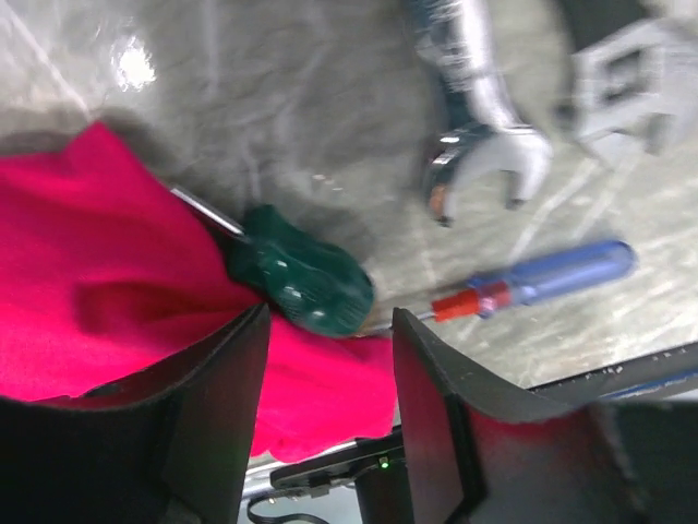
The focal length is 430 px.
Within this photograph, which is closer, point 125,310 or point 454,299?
point 125,310

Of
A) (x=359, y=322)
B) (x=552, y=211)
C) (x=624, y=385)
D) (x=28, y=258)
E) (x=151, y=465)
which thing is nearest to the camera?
(x=151, y=465)

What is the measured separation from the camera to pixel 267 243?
14.1cm

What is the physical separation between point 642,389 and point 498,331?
0.820 ft

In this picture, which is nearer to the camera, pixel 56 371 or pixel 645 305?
pixel 56 371

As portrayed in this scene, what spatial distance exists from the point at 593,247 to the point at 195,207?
0.188m

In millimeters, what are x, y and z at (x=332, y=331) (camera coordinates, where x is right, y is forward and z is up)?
(-6, 161, -25)

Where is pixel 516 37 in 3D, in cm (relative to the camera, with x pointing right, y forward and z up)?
(5.1, 12.7, 6.8)

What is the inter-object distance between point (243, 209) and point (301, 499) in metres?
0.371

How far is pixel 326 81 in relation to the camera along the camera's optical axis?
0.410 feet

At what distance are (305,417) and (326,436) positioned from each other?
2.9 centimetres

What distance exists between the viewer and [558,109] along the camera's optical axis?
0.490 ft

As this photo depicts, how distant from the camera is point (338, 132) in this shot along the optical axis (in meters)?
0.138

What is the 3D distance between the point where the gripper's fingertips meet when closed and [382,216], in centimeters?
4.7

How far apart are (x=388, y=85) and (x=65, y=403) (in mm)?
115

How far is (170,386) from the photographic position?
0.076 metres

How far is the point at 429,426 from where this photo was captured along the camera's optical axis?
0.083 m

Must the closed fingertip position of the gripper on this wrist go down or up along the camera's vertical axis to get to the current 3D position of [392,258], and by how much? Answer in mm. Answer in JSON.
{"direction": "up", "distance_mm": 21}

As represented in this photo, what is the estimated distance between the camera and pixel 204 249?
131 millimetres

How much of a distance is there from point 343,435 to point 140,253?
0.160 m

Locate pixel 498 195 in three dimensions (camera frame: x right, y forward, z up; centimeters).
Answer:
(6.3, 17.6, 2.8)

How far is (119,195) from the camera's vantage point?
0.116 m

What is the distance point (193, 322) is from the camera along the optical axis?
0.416 ft

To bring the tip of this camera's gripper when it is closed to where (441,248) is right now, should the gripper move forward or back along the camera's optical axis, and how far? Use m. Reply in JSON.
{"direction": "forward", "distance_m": 0.044}

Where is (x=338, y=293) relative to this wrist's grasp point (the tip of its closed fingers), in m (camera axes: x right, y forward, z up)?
(0.003, 0.006, 0.007)

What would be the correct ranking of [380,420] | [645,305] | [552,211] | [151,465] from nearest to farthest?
[151,465] → [552,211] → [380,420] → [645,305]
